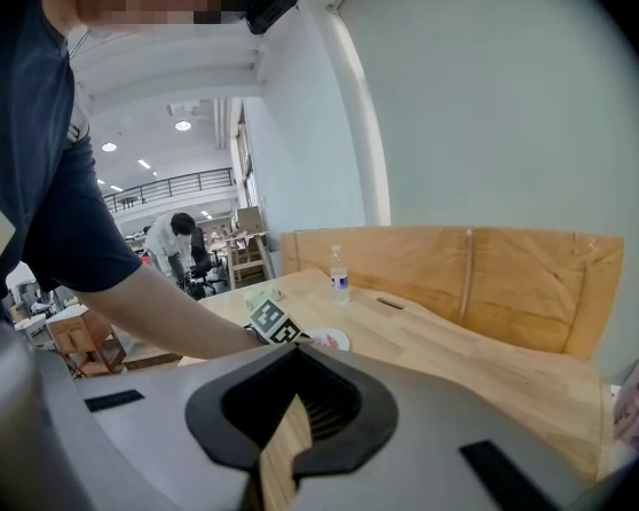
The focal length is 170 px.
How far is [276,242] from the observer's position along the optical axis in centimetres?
219.2

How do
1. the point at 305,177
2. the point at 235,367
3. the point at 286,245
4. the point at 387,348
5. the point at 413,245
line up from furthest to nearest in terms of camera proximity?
the point at 286,245 → the point at 305,177 → the point at 413,245 → the point at 387,348 → the point at 235,367

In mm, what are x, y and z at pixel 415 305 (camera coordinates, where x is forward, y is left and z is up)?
(561, -337, -172)

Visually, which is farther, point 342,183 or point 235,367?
point 342,183

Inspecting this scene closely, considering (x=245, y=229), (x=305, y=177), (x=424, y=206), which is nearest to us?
(x=424, y=206)

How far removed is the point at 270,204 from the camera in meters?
2.153

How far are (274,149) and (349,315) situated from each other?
1849 millimetres

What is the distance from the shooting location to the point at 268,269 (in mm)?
2002

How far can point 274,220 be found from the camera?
7.075 feet

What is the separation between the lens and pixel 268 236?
245.8cm

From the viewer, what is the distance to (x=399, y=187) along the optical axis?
0.777 meters

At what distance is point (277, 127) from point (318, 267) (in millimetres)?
1435

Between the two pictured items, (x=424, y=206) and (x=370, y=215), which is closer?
(x=424, y=206)

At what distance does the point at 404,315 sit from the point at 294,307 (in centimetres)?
41.7

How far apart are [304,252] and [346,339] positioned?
990mm

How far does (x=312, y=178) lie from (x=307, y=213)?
278 mm

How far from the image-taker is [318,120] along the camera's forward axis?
0.908 m

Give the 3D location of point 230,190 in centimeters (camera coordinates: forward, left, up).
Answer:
(454.6, 257.7, 193.0)

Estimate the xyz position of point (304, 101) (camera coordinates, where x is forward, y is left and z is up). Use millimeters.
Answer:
(977, 85, 1073)

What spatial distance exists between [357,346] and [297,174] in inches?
51.90

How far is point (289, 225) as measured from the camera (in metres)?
1.718

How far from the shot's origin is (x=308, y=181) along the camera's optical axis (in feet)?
3.934

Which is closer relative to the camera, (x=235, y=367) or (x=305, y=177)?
(x=235, y=367)
